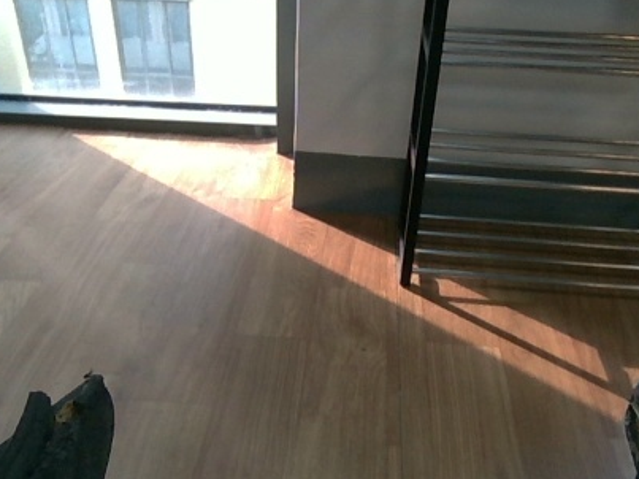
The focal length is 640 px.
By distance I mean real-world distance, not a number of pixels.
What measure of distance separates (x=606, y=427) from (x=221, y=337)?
1.651 ft

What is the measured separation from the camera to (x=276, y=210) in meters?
1.217

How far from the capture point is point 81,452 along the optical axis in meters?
0.085

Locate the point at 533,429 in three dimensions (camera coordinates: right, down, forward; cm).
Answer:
(25.3, 22.4, 74.1)

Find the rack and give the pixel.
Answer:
(593,162)

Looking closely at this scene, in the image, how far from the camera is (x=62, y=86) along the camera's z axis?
167.2 cm

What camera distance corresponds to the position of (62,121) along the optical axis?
5.120 ft

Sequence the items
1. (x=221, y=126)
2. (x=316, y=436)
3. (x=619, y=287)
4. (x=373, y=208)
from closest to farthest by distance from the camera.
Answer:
(x=316, y=436)
(x=619, y=287)
(x=373, y=208)
(x=221, y=126)

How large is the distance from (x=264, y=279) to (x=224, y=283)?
0.205 ft

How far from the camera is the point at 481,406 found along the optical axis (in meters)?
0.772

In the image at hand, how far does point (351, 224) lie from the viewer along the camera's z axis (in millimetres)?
1169

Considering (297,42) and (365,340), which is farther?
(297,42)

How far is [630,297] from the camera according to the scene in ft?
3.212

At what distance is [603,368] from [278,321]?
0.444 meters

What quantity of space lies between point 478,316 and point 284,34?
647 millimetres

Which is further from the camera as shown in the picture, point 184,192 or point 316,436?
point 184,192

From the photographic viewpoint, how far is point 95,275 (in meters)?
1.010

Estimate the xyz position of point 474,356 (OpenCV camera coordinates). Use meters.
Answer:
(0.209, 0.158, 0.852)
